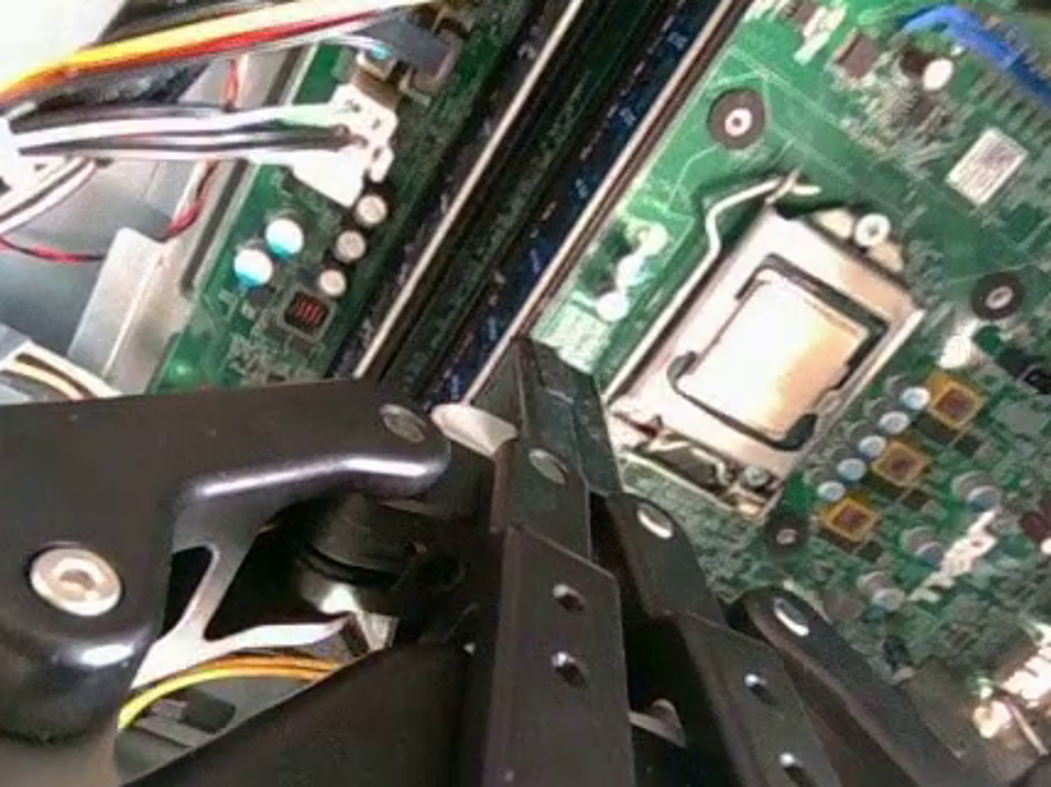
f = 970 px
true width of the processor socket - 6.4 cm
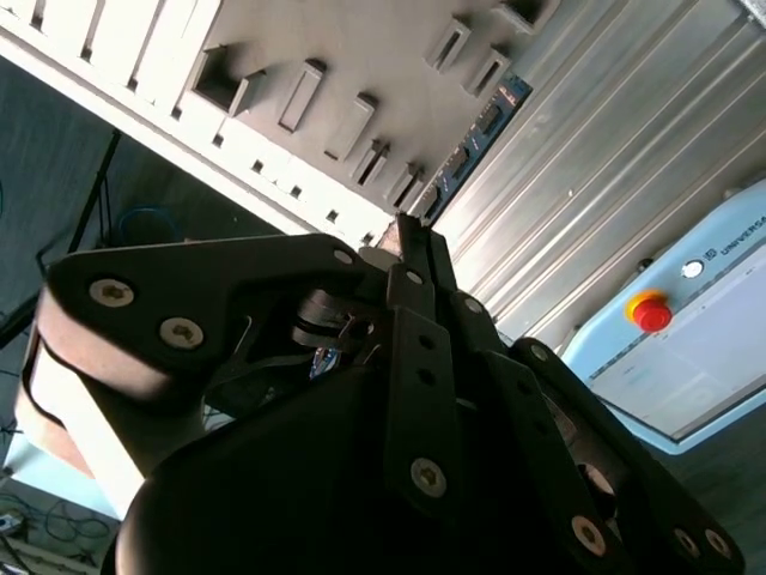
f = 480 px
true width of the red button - 2.7 cm
